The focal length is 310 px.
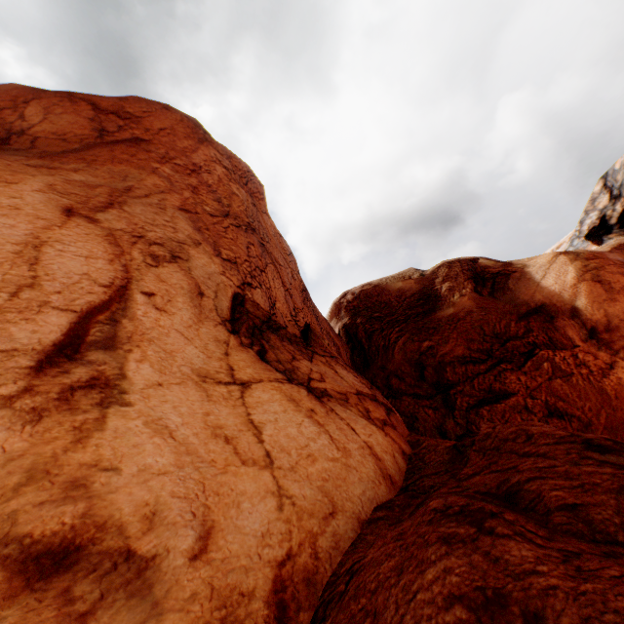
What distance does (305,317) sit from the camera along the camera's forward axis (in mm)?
11539

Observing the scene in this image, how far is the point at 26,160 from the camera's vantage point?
23.3 feet

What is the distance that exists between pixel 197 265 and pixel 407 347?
12.8 meters

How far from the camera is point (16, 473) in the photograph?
3.15 m

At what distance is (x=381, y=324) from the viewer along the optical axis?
18.4 meters

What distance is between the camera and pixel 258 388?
18.7 ft

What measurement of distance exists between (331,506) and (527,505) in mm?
2513

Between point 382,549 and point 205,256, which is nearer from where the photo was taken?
point 382,549

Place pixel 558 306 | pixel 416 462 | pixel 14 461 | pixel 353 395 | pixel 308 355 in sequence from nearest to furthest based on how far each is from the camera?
pixel 14 461 → pixel 416 462 → pixel 353 395 → pixel 308 355 → pixel 558 306

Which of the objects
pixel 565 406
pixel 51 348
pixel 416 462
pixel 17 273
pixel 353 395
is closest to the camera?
pixel 51 348

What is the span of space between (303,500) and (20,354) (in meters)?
4.21

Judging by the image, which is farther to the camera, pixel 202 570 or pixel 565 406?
pixel 565 406

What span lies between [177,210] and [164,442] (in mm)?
6123

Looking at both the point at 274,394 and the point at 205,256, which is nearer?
the point at 274,394

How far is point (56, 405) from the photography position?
374 cm

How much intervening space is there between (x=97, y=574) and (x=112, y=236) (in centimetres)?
537

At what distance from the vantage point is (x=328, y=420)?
5812 millimetres

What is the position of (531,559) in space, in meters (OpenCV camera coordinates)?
(1.64, 1.85, 2.33)

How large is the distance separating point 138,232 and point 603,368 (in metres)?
17.2

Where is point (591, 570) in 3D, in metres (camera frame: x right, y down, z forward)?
(1.90, 1.76, 2.13)

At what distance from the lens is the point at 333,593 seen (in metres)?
3.61

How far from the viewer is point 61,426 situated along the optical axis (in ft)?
11.7

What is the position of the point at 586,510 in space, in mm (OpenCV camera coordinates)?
(2412, 1744, 2742)
